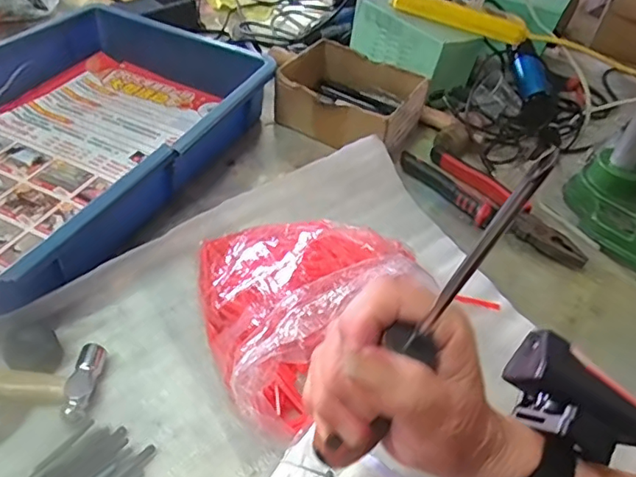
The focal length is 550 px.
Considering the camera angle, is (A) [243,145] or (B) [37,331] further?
(A) [243,145]

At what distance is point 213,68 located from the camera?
71.7 centimetres

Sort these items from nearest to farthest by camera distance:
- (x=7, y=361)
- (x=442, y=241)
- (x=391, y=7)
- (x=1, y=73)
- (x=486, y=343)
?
1. (x=7, y=361)
2. (x=486, y=343)
3. (x=442, y=241)
4. (x=1, y=73)
5. (x=391, y=7)

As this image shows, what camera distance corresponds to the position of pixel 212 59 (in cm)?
70.3

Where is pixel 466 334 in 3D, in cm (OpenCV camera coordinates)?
(6.4, 4.1, 23.7)

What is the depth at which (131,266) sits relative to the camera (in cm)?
50.0

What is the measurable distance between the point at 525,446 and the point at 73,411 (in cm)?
30.9

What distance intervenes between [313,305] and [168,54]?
1.695ft

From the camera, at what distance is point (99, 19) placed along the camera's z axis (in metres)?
0.74

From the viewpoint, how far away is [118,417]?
408 millimetres

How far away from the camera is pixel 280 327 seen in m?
0.36

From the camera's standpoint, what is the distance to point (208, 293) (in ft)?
1.50

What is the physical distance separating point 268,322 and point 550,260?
338 mm

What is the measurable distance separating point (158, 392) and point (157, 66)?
0.50 meters

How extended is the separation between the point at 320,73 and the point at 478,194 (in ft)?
0.92

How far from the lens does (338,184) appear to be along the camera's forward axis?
23.44 inches

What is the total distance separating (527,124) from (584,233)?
0.21 m

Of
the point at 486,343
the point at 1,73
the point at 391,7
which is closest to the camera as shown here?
the point at 486,343

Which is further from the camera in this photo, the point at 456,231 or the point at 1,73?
the point at 1,73

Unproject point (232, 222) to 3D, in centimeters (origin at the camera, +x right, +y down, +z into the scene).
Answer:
(-8.5, -1.6, 55.1)

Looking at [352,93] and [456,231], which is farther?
[352,93]

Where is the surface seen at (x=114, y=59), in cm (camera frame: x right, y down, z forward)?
(-28.3, -24.9, 76.4)

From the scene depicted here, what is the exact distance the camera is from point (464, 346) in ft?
0.77
